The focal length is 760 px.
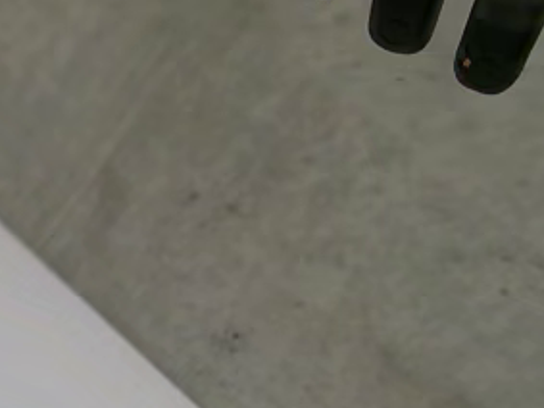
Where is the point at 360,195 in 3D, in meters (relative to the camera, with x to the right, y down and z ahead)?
(0.074, -0.006, 0.671)

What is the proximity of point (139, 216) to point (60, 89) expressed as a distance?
0.148m

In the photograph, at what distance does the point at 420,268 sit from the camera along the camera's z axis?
0.662 metres

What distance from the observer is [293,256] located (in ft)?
2.254

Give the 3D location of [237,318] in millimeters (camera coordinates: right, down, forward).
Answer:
(-33, 107, 701)

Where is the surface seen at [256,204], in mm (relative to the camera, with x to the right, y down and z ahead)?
(-15, 2, 692)

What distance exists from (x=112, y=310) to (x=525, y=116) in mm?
406

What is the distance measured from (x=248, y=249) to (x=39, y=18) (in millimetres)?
307

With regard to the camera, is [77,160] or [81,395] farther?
[77,160]

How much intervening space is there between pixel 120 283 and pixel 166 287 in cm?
4.8

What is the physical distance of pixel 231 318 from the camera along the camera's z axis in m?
0.702

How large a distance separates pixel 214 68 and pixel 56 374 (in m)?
0.305

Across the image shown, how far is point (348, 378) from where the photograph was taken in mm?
680

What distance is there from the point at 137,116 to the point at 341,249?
227mm

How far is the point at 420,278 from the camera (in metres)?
0.663

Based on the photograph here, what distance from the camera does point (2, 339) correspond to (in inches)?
23.11

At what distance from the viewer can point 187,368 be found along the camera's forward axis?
714 mm

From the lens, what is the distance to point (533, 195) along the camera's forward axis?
0.640 meters

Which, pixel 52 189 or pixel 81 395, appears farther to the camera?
pixel 52 189

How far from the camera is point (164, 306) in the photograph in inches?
28.23

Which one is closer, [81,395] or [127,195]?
[81,395]
